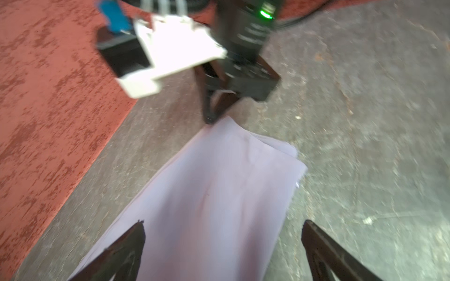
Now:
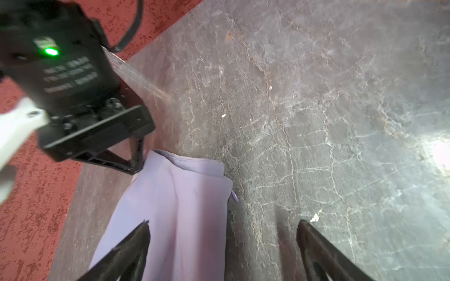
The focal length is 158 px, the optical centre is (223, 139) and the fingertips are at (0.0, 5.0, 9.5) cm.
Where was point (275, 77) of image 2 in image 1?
[358, 106]
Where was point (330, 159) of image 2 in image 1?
[394, 184]
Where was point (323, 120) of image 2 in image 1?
[395, 154]
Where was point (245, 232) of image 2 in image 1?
[298, 211]
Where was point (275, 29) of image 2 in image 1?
[367, 68]
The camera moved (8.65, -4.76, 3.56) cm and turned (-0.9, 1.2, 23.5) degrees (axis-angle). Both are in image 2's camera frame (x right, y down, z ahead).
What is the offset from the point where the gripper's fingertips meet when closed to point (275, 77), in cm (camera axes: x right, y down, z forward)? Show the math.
Same point in image 1: (358, 106)
Lens distortion: small
Corrected for the turn = (358, 106) rotated by (0.9, -1.2, -23.5) degrees = (329, 54)
Parallax in x = 329 - 275 = 54 px
Pixels from centre = 329 - 223 = 106 px
Depth = (focal length * move right - pixels from centre * move ahead) / parallax = (158 * 8.65 - 106 * 3.56) / 54 = (1366.7 - 377.36) / 54 = 989.34 / 54 = 18.3 cm
Right of the camera ≈ 6.1 cm
Down from the camera ≈ -6.8 cm
Offset = (right, down, depth) - fingertips = (6.1, -6.8, 18.3) - (0.0, 5.0, 9.5) = (6.1, -11.8, 8.8) cm
Is that point where the fingertips would close? no
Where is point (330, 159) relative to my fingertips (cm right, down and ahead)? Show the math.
Same point in image 1: (394, 184)
Lens distortion: small
Corrected for the turn = (394, 184) rotated by (0.9, -1.2, -23.5) degrees = (390, 111)
Parallax in x = 390 - 330 = 60 px
Pixels from centre = 390 - 223 = 167 px
Depth = (focal length * move right - pixels from centre * move ahead) / parallax = (158 * 8.65 - 167 * 3.56) / 60 = (1366.7 - 594.52) / 60 = 772.18 / 60 = 12.9 cm
Right of the camera = (x - centre x) * depth / focal length = (330 - 223) * 12.9 / 158 = 8.7 cm
Down from the camera = (y - centre y) * depth / focal length = (159 - 139) * 12.9 / 158 = 1.6 cm
Offset = (right, down, depth) - fingertips = (8.7, 1.6, 12.9) - (0.0, 5.0, 9.5) = (8.7, -3.4, 3.4) cm
Is that point where the fingertips would close? no
